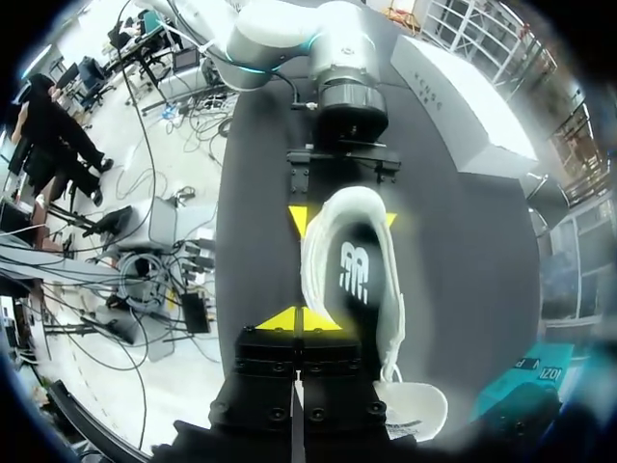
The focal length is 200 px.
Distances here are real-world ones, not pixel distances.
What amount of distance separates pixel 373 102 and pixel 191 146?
145.5 cm

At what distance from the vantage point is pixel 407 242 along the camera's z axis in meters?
0.248

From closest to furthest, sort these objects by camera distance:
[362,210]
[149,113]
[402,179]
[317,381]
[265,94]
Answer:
1. [317,381]
2. [362,210]
3. [402,179]
4. [265,94]
5. [149,113]

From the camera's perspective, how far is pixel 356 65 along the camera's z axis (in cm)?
16.9

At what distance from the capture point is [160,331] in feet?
2.207

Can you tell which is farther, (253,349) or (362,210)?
(362,210)

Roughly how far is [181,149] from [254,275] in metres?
1.419

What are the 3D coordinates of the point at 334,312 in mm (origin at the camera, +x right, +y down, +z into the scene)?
(33, 79, 195)

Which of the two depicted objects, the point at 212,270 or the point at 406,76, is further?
the point at 212,270

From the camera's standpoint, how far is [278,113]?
30.6 centimetres

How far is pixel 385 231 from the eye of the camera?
0.535 ft

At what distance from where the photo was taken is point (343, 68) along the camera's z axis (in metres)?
0.175

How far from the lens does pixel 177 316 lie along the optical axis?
2.652 feet

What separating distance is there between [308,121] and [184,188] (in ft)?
3.668

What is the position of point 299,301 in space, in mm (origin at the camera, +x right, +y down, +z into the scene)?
(-3, 80, 232)

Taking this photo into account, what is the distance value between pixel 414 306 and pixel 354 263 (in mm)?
123

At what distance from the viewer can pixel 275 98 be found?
1.040ft
